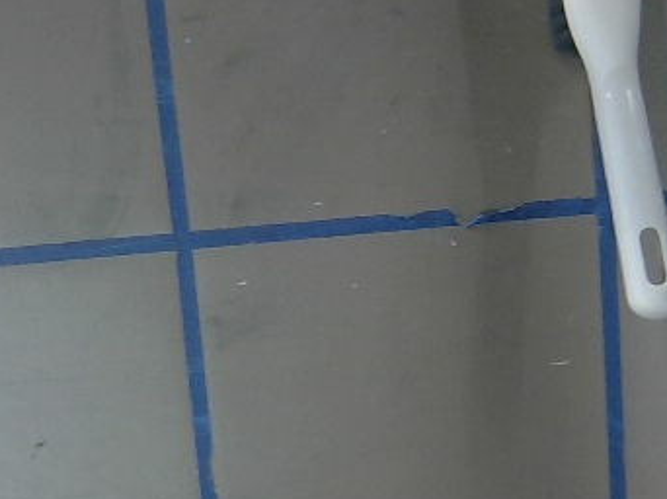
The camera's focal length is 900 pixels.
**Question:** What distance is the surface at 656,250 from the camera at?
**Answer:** About 0.436 m.

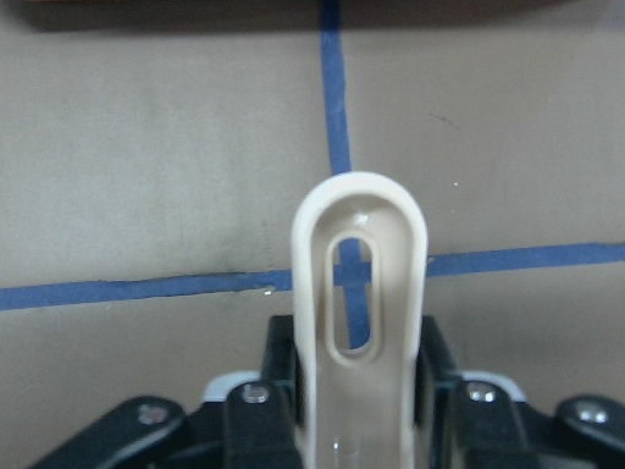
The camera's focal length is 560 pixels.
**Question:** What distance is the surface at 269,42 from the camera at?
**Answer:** About 0.265 m.

